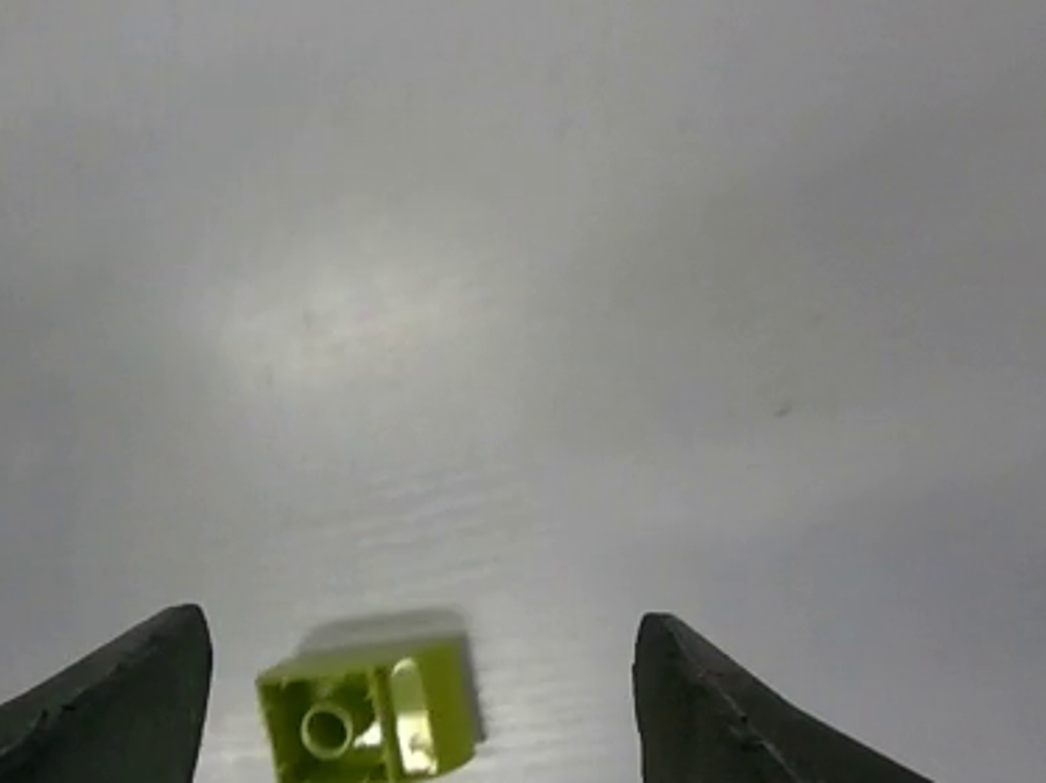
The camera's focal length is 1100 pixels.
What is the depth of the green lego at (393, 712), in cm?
28.2
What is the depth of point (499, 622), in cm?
28.1
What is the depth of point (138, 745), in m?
0.119
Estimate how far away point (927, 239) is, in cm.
24.5
